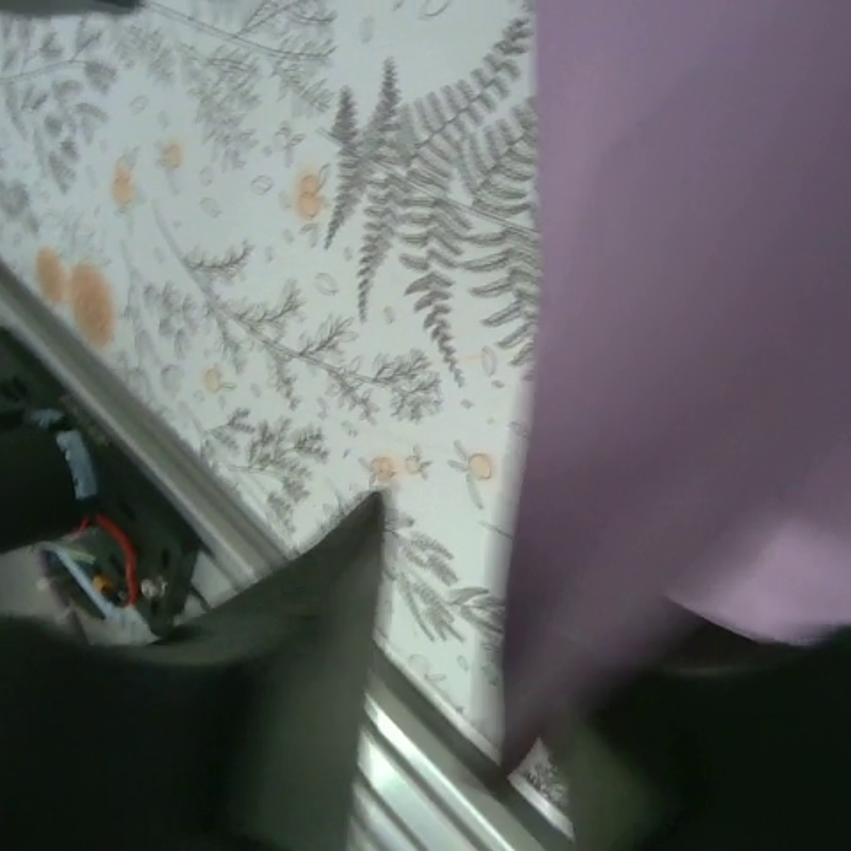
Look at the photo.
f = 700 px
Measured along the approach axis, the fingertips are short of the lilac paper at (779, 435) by 1.9 cm.
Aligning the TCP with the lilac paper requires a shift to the right.
